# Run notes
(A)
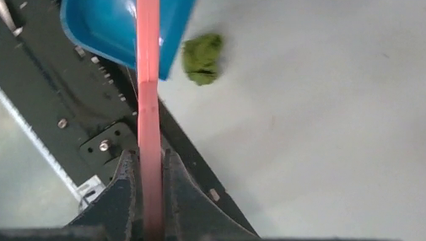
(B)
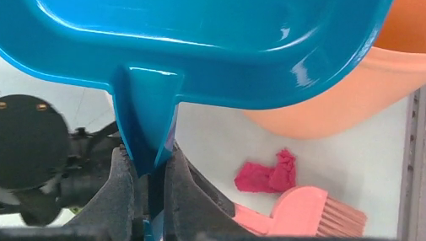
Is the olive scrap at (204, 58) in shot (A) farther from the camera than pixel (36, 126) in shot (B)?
Yes
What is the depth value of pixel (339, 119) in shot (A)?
35.0 cm
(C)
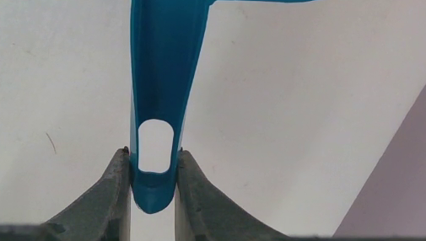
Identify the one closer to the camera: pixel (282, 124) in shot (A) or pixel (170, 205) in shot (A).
Pixel (170, 205) in shot (A)
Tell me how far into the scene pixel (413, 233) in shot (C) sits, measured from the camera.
36.7 cm
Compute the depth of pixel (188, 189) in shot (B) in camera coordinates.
10.0 cm
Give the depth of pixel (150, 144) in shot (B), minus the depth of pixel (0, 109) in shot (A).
-26.3 cm
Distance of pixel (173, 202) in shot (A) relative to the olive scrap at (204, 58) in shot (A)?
24.6 cm
